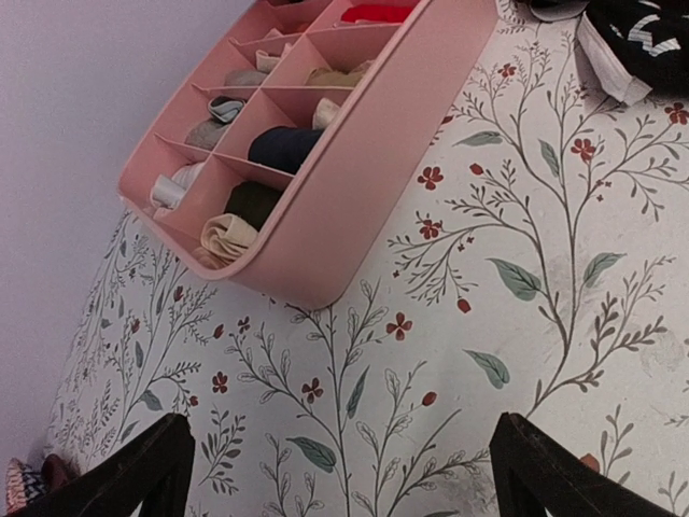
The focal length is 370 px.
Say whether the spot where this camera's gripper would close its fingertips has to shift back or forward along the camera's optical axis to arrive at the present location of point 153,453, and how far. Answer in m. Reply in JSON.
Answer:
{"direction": "back", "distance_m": 0.022}

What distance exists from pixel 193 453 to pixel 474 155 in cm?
20.9

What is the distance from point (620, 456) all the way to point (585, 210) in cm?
12.1

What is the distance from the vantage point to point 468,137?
8.52 inches

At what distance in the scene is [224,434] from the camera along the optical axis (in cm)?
21.9

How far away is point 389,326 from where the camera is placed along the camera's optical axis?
194mm

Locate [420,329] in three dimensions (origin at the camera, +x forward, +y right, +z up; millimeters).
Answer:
(184, 41, -39)

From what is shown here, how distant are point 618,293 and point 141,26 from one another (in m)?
0.611

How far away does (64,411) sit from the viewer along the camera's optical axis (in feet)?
1.173

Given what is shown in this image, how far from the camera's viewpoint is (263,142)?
238mm

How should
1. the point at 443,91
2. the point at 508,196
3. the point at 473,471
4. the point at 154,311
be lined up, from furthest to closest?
the point at 154,311, the point at 443,91, the point at 508,196, the point at 473,471

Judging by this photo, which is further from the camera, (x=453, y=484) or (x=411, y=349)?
(x=411, y=349)

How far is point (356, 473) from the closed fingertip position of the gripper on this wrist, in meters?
0.096

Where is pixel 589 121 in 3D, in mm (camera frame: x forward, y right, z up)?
(176, 149, 79)

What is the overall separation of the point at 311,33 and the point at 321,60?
0.97 inches

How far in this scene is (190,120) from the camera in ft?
1.044

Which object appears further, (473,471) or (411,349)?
(411,349)

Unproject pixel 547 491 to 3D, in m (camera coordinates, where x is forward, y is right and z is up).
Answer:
(0.062, 0.046, -0.053)

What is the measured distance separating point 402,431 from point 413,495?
34 millimetres

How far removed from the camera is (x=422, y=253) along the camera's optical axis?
20.2 cm

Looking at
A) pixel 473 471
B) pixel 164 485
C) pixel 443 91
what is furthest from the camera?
pixel 443 91

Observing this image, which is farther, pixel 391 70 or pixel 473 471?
pixel 391 70

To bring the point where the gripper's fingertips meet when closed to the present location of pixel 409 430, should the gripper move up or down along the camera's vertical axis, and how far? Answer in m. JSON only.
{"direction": "down", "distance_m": 0.035}

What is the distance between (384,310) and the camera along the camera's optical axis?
19.9cm

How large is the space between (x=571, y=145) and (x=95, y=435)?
48.8 centimetres

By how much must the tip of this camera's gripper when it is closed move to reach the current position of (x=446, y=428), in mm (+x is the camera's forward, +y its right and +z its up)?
(62, 49, -31)

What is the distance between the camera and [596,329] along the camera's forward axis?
138 millimetres
